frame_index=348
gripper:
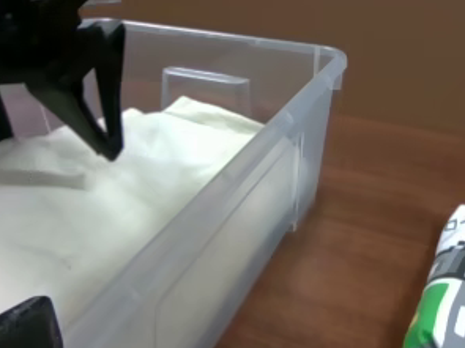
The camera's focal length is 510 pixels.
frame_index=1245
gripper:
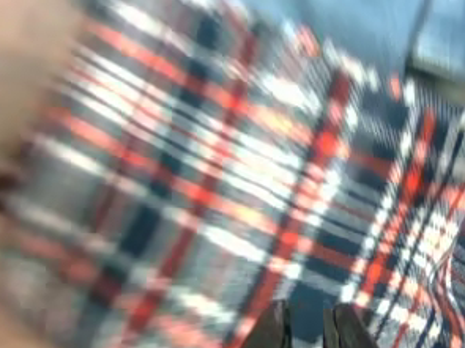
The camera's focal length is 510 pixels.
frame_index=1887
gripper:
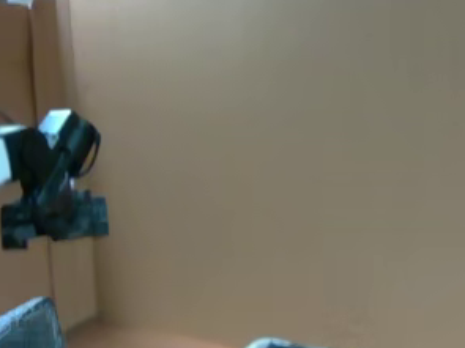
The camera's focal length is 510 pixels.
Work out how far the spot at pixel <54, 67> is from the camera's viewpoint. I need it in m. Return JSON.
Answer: {"result_m": 1.261}
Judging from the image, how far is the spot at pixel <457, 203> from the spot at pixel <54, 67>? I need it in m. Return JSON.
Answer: {"result_m": 0.955}
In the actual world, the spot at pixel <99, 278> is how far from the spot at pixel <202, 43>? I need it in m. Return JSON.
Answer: {"result_m": 0.661}
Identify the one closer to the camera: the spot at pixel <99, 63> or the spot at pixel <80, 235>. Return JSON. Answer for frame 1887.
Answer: {"result": "spot at pixel <80, 235>"}
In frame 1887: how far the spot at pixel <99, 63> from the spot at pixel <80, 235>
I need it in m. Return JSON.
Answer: {"result_m": 0.578}
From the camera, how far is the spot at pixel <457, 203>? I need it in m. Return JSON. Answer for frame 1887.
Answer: {"result_m": 0.793}
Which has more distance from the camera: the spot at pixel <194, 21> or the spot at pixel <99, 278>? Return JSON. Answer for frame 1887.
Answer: {"result": "spot at pixel <99, 278>"}
